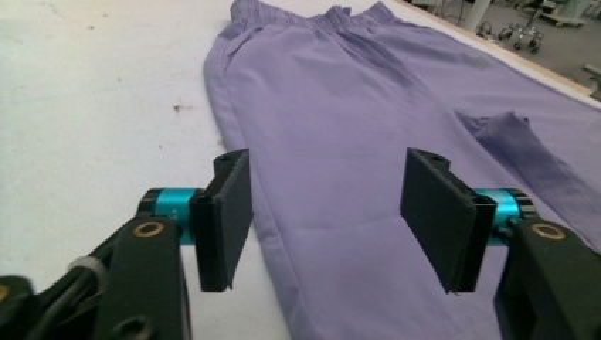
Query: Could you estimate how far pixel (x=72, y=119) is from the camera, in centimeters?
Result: around 19.7 cm
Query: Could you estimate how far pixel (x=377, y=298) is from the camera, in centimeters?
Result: around 14.9 cm
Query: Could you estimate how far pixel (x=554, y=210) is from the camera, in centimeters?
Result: around 22.2 cm
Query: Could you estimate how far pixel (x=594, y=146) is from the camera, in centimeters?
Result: around 30.7 cm
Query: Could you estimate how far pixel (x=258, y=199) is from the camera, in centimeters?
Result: around 17.8 cm
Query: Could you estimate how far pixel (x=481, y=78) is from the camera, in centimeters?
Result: around 38.1 cm
